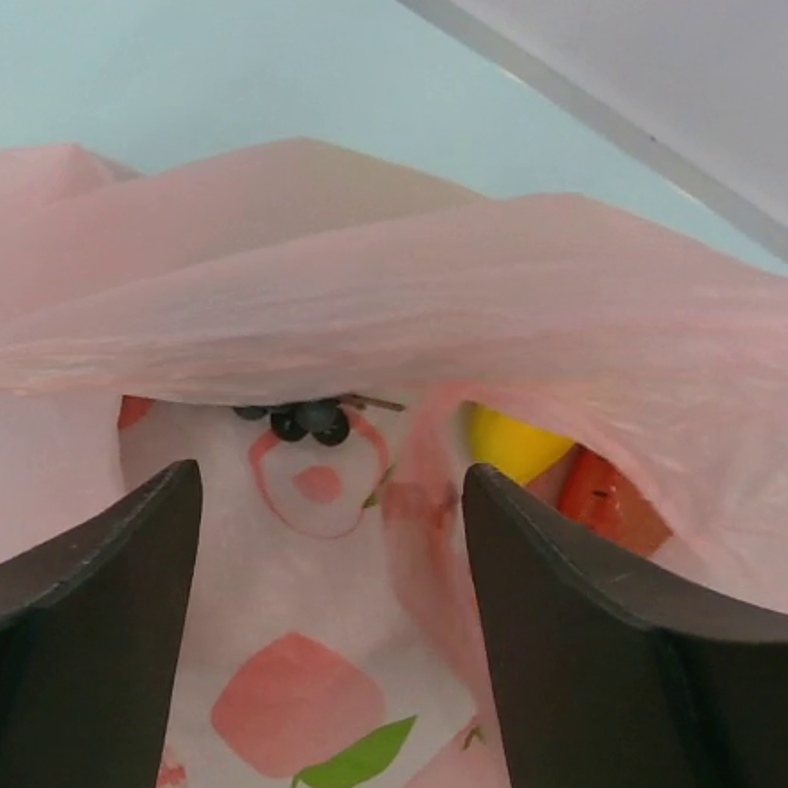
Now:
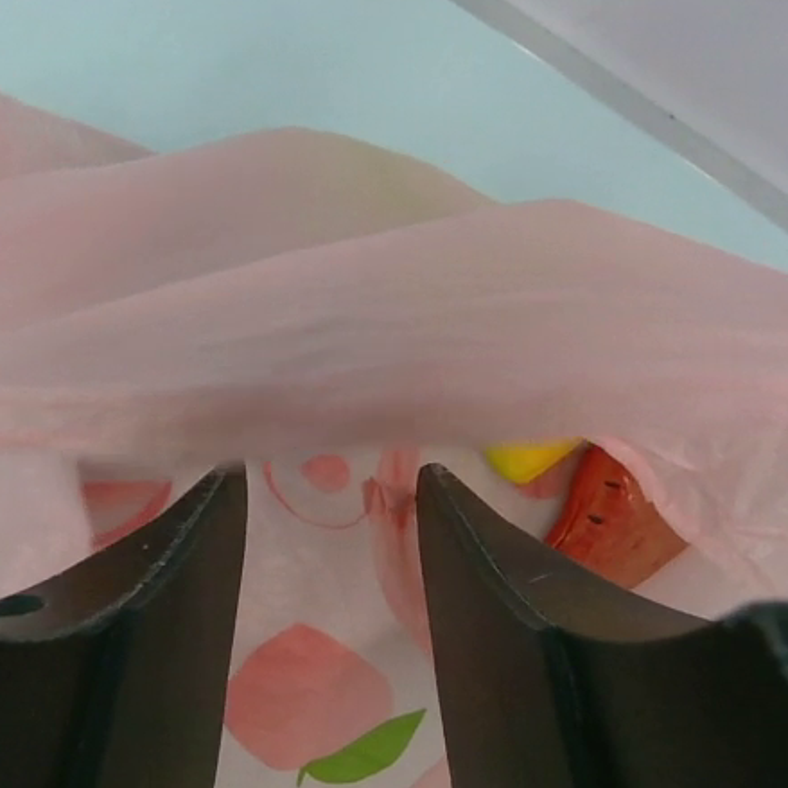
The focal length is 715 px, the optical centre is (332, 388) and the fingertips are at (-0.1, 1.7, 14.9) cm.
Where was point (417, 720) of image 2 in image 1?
[408, 727]
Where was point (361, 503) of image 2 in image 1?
[354, 514]
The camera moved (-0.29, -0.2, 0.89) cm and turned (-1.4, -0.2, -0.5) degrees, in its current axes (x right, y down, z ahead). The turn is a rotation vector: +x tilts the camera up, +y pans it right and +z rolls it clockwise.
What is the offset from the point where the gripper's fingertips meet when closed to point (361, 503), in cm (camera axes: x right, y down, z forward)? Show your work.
Same point in image 1: (354, 514)
Lens distortion: small
Without the rotation = (354, 514) rotated by (1.4, 0.2, 0.5) degrees = (355, 496)
Shift in y = 496 - 503 = -7 px, too small to triangulate
Estimated depth ≈ 32.0 cm
Right of the camera = (x - centre x) · depth / focal length = (361 - 332) · 32.0 / 715 = 1.3 cm
Down from the camera = (y - centre y) · depth / focal length = (503 - 388) · 32.0 / 715 = 5.1 cm
From the fingertips = (right, down, depth) - fingertips = (1.3, 5.1, 32.0) - (-0.1, 1.7, 14.9) = (1.4, 3.4, 17.1) cm
Between the fingers? no
